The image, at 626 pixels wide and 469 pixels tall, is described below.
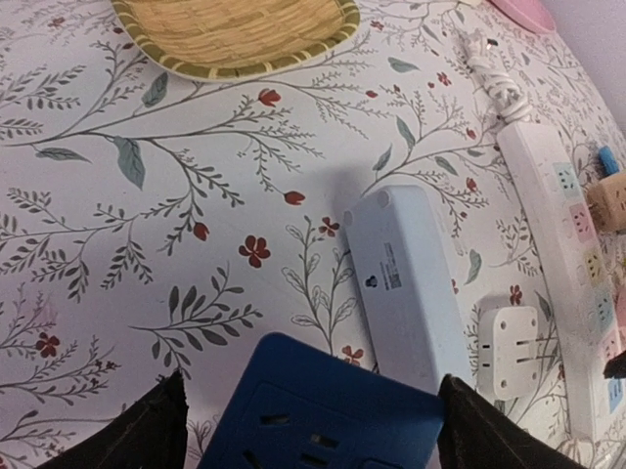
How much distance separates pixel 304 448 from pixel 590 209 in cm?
40.0

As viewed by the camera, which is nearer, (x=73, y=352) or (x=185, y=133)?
(x=73, y=352)

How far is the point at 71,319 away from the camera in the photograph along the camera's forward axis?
139 mm

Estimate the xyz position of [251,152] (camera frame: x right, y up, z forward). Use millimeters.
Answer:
(-35, 47, 195)

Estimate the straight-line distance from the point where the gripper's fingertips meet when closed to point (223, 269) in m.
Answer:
0.095

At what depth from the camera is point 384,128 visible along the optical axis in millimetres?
230

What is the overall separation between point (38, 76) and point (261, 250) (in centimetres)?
21.0

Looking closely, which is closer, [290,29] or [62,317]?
[62,317]

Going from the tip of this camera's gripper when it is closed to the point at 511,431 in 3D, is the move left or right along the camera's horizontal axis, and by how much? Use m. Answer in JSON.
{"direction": "right", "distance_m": 0.046}

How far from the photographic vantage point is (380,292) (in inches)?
6.62

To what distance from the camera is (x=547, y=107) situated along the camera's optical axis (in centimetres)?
32.8

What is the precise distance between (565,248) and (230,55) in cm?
29.2

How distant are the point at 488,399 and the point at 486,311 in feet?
0.205

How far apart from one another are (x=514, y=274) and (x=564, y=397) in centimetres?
13.3

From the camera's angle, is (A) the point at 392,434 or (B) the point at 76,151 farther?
(B) the point at 76,151

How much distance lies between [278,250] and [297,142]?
7.2 centimetres

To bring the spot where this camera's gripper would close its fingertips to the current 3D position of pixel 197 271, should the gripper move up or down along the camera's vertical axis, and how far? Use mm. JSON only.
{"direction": "up", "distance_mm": 30}

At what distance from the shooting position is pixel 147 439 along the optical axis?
67mm

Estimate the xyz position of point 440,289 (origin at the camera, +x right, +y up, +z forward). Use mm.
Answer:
(64, -29, 152)

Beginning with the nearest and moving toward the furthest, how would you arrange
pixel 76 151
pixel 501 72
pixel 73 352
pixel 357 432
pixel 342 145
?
pixel 357 432 → pixel 73 352 → pixel 76 151 → pixel 342 145 → pixel 501 72

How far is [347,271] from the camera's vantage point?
0.189 metres

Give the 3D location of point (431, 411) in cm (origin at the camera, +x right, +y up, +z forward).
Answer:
(3.5, -5.2, 8.1)

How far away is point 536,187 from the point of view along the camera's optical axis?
23.1 cm

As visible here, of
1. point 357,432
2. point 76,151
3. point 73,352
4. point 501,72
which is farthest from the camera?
point 501,72

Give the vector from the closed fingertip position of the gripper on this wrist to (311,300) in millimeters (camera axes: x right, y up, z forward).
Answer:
(0, 14, 85)

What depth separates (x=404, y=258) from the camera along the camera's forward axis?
15.3 cm

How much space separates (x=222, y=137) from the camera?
0.632 feet
